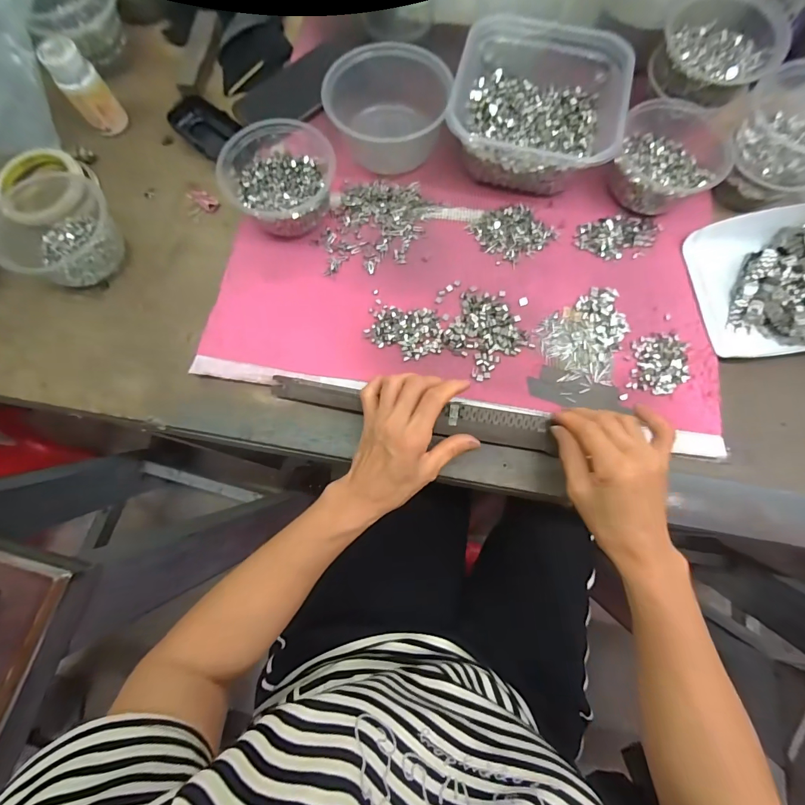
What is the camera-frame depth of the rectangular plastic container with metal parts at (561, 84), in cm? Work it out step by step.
Edges: (447, 105), (629, 104)
Real size across the line of sight ≈ 20.1 cm
Size in the image = √((629 - 447)² + (105 - 104)²) = 182 px
Focal length ≈ 400 px
Distance from the camera = focal length × real size / size in the image = 400 × 20.1 / 182 = 44.2 cm
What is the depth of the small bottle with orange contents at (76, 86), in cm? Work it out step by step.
Edges: (47, 37), (119, 134)
Real size across the line of sight ≈ 13.9 cm
Size in the image = √((119 - 47)² + (134 - 37)²) = 121 px
Distance from the camera = focal length × real size / size in the image = 400 × 13.9 / 121 = 46.0 cm
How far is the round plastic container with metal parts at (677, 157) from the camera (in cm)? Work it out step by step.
Edges: (609, 165), (731, 165)
Real size across the line of sight ≈ 13.3 cm
Size in the image = 731 - 609 = 122 px
Distance from the camera = focal length × real size / size in the image = 400 × 13.3 / 122 = 43.6 cm
